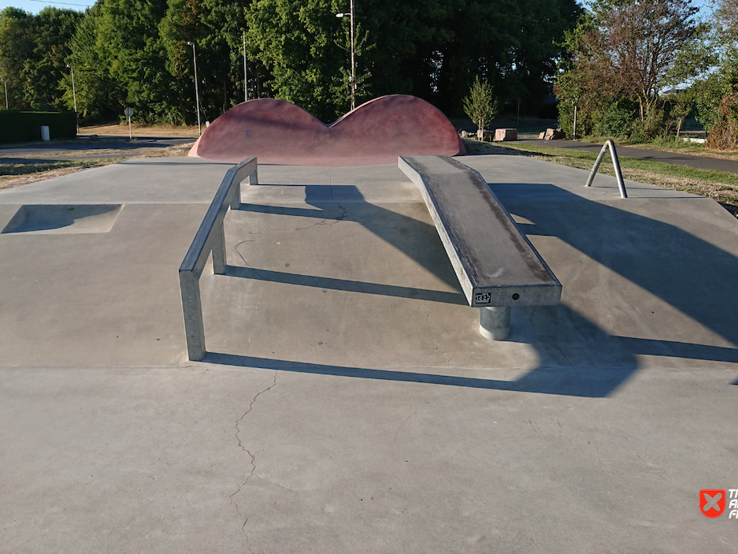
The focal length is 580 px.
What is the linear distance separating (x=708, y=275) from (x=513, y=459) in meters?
3.84

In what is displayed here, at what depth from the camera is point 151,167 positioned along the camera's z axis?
11.4 metres

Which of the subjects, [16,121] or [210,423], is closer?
[210,423]

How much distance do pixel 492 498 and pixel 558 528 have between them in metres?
0.34

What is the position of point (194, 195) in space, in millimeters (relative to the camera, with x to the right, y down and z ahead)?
(-2411, -1133, 7835)

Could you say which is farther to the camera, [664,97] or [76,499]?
[664,97]

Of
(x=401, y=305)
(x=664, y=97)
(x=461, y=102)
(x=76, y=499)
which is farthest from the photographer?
(x=461, y=102)

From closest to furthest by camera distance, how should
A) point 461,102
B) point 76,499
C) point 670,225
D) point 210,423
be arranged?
point 76,499, point 210,423, point 670,225, point 461,102

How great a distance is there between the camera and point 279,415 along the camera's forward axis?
3812mm

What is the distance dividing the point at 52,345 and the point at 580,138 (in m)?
33.5

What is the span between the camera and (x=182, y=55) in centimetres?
4997

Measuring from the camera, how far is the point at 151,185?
8693 mm

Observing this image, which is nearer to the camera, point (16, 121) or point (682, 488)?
point (682, 488)

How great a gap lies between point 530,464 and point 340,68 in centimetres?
3773

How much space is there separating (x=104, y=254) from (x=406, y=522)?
467 centimetres

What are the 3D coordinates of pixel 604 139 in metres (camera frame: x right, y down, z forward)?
(12.26, -7.21, 31.12)

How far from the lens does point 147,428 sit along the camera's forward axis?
3.59 metres

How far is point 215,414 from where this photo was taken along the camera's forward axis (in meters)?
3.80

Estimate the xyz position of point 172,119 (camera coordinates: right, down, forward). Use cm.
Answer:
(-1959, -1566, 5615)

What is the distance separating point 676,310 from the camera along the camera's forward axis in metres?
5.60

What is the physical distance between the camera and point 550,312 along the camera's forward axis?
18.2 ft

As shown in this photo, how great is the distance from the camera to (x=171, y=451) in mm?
3346

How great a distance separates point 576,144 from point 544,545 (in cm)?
2788
